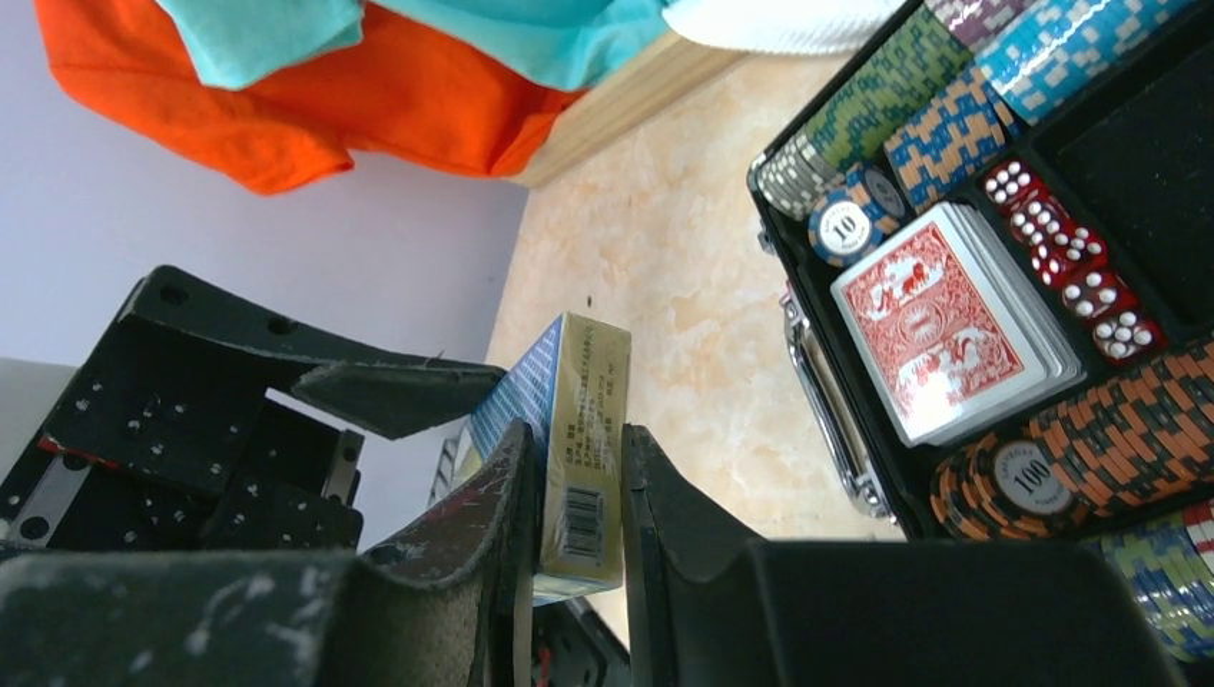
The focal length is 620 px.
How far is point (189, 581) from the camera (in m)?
0.032
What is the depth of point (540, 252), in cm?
65.9
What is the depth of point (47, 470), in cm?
17.3
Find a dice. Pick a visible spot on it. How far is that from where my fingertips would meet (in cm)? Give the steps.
Where the fingertips would meet: at (590, 433), depth ≈ 14.9 cm
Dice: at (1098, 294), depth ≈ 22.2 cm
Ahead = object depth - fingertip depth = 22.2 - 14.9 = 7.3 cm
Right of the fingertips ≈ 18.2 cm
Down from the fingertips ≈ -4.0 cm
Straight-line distance = sqrt(ahead^2 + right^2 + down^2) = sqrt(7.3^2 + 18.2^2 + (-4.0)^2) = 20.0 cm
